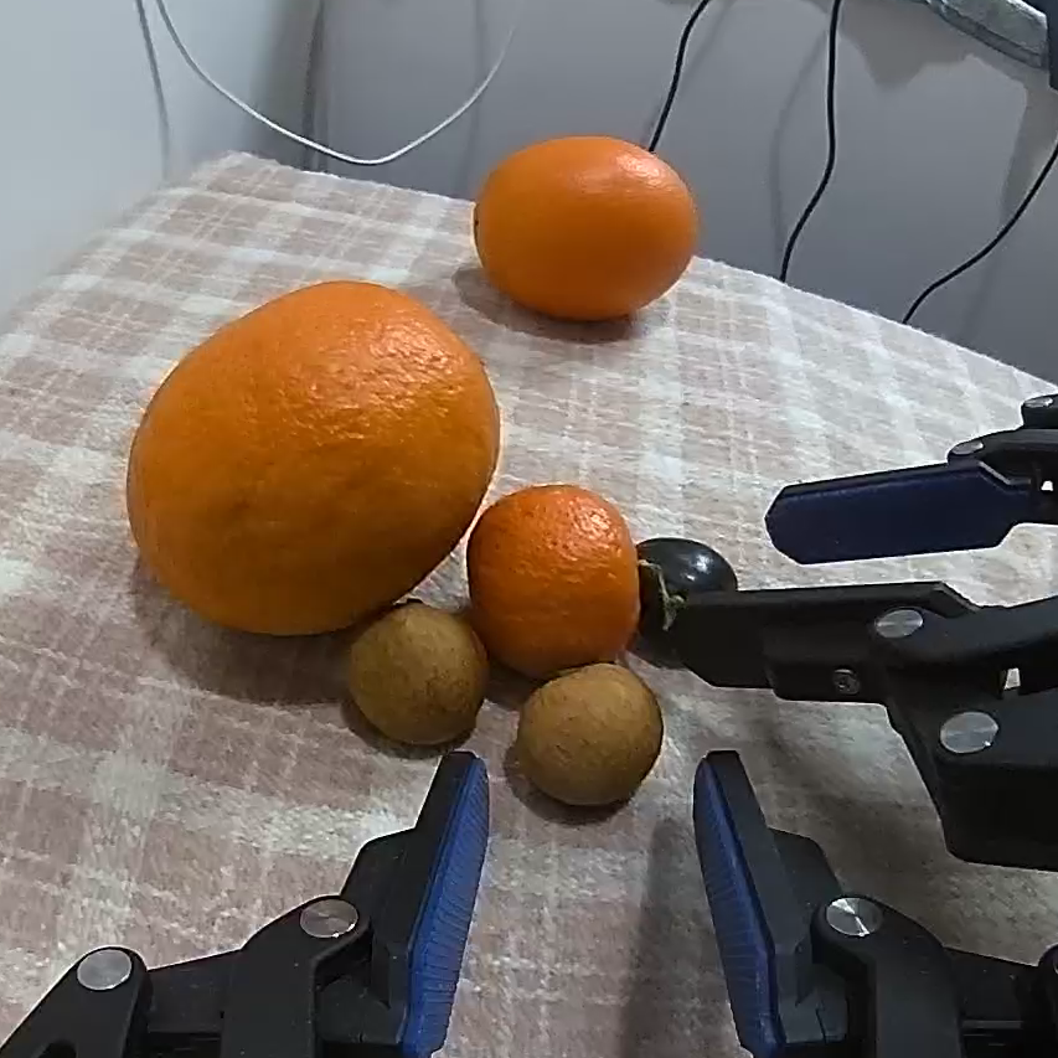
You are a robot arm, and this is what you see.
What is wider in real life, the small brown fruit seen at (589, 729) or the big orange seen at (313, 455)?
The big orange.
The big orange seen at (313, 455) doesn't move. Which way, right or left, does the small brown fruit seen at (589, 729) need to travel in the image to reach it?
Left.
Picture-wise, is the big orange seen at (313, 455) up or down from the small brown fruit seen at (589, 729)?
Up.
